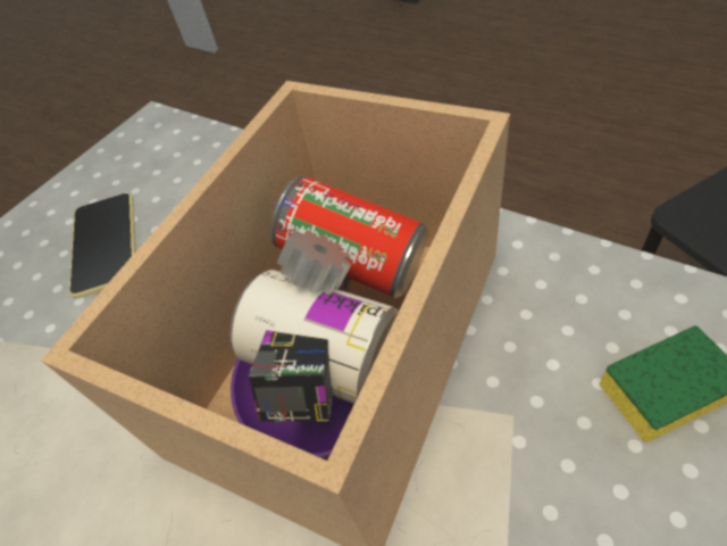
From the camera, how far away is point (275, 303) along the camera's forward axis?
1.221 ft

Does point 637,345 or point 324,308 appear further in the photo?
point 637,345

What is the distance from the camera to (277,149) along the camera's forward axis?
46.4cm

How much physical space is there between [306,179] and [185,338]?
16.2 centimetres

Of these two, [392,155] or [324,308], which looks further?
[392,155]

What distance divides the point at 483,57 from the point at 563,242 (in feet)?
6.64

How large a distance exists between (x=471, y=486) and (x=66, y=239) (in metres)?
0.54

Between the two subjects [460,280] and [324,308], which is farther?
[460,280]

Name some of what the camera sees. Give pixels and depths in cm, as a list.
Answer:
- phone (101,243): 60.9 cm
- gear (314,262): 36.3 cm
- can (314,317): 36.1 cm

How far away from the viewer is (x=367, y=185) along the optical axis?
1.689 ft

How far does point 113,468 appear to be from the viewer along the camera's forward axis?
44.6 cm

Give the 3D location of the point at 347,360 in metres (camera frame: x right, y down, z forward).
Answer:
(-0.011, 0.057, 0.348)

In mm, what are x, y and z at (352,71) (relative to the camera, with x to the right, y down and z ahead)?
(-48, -913, 2377)

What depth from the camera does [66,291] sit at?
0.58 meters

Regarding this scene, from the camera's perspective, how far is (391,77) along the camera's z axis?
2.30 m

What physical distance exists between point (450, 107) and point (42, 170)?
230.7 centimetres

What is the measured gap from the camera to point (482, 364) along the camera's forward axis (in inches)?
18.15

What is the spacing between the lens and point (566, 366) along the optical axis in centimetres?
44.9
